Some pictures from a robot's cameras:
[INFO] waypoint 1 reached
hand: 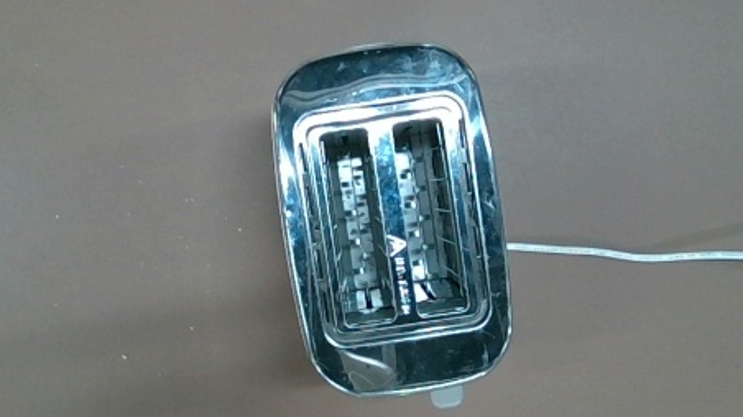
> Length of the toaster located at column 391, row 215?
Looks like 9.7 inches.
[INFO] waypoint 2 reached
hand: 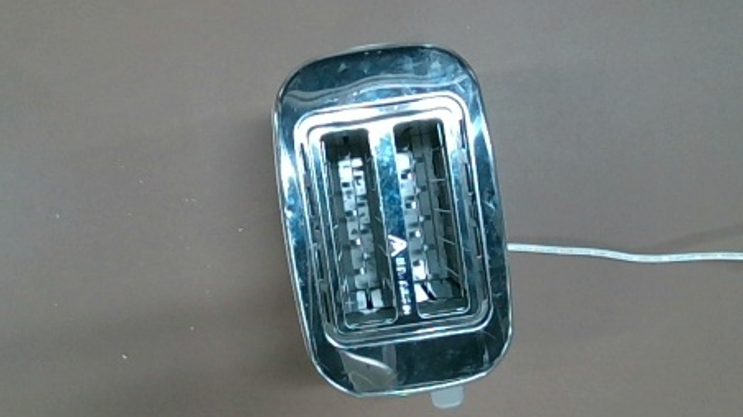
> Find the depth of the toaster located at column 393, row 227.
17.7 inches, roughly.
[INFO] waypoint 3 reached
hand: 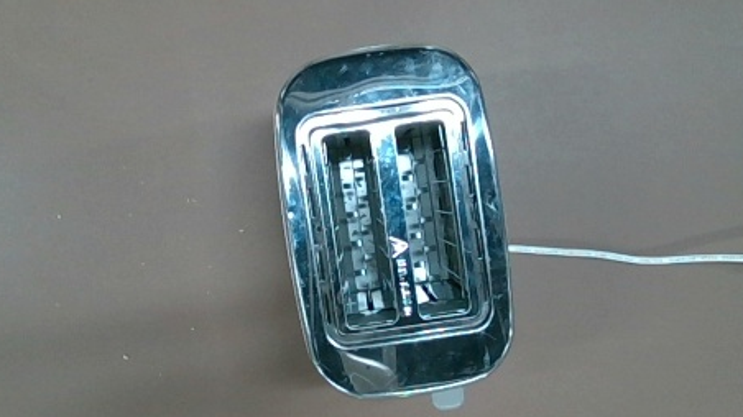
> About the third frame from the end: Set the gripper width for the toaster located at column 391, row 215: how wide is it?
My estimate is 6.1 inches.
